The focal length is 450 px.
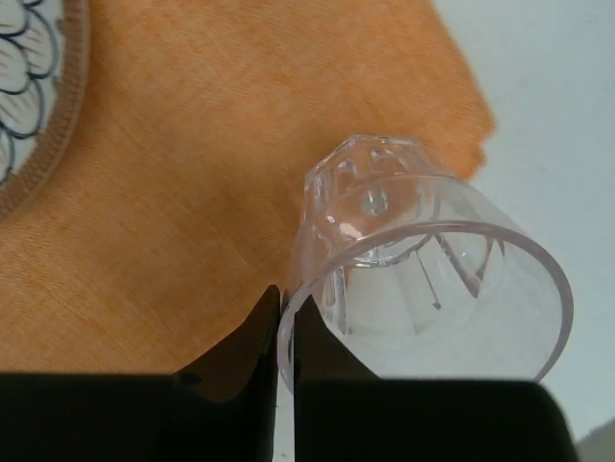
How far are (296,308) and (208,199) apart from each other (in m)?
0.121

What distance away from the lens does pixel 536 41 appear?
0.237 m

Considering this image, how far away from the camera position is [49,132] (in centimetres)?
17.5

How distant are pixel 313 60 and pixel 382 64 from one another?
1.27 inches

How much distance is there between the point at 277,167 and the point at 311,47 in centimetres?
5.9

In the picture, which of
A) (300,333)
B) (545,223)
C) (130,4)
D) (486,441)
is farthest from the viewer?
(545,223)

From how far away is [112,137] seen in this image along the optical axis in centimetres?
20.8

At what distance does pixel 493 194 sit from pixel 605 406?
0.810 ft

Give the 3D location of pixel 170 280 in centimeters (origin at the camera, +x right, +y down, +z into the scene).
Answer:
(-7.2, 2.6, 23.7)

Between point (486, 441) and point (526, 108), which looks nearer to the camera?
point (486, 441)

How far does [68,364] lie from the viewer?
237mm

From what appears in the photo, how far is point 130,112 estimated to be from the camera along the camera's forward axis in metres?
0.205

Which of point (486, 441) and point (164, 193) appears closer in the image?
point (486, 441)

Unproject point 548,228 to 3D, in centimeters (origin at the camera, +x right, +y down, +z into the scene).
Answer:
(15.4, -0.2, 28.5)

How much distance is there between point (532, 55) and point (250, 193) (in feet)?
0.545

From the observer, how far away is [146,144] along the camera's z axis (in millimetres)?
212

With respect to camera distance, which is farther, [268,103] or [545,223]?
[545,223]

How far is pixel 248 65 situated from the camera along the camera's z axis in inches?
8.16

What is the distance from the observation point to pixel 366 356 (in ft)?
0.748

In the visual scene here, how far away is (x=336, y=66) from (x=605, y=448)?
446 millimetres

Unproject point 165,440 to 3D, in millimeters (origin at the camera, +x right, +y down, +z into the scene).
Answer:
(-11, 16, 33)

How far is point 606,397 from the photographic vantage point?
367mm

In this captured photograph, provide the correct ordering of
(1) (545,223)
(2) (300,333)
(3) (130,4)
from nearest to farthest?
(2) (300,333), (3) (130,4), (1) (545,223)
